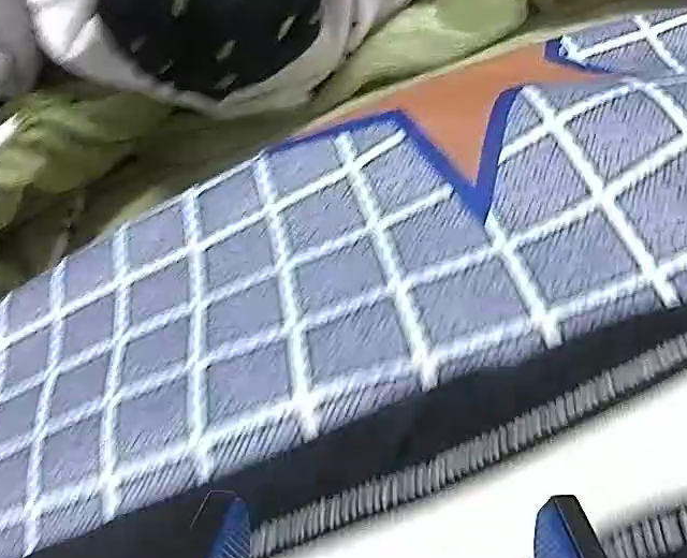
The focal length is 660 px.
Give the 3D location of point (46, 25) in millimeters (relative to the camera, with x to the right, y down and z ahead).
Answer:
(-156, -135, 303)

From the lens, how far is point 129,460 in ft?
0.779

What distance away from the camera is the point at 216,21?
0.334 metres

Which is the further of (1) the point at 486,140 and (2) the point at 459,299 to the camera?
(1) the point at 486,140

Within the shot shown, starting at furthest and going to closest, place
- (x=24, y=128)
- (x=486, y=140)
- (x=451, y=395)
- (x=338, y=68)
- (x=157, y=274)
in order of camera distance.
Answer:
1. (x=338, y=68)
2. (x=24, y=128)
3. (x=157, y=274)
4. (x=486, y=140)
5. (x=451, y=395)

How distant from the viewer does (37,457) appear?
0.261 m

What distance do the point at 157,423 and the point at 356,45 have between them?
270mm

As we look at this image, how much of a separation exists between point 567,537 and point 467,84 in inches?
9.61

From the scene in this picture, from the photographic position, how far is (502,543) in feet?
0.502

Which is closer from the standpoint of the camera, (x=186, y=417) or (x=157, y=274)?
(x=186, y=417)

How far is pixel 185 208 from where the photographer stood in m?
0.335

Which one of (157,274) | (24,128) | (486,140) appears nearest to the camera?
(486,140)

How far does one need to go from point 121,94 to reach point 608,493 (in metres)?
0.358

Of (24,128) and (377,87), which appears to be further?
(377,87)

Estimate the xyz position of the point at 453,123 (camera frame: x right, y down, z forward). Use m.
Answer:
(0.048, -0.069, 0.285)

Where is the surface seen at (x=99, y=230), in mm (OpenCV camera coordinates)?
(-151, -32, 390)

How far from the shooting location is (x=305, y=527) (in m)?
0.182

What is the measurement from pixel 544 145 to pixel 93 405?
0.218m

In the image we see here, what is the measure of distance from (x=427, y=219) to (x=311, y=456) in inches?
4.36

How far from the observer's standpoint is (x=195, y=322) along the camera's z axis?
0.277 meters

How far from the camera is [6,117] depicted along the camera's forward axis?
36.9 centimetres

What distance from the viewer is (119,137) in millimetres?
402
